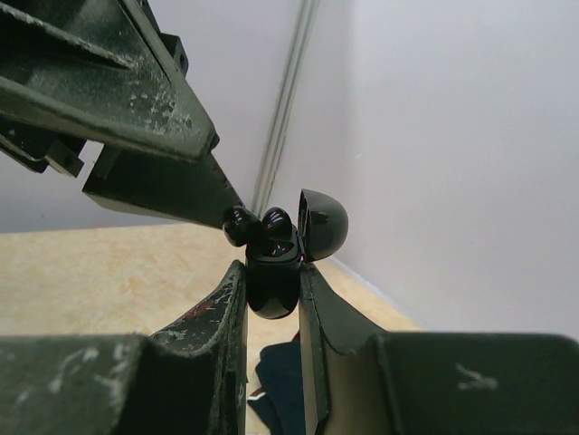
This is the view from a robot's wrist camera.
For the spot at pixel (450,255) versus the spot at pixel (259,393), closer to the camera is the spot at pixel (259,393).
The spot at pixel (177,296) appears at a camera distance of 562 mm.
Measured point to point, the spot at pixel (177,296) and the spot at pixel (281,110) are 566 mm apart.
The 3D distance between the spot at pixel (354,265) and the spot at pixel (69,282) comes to 557 mm.
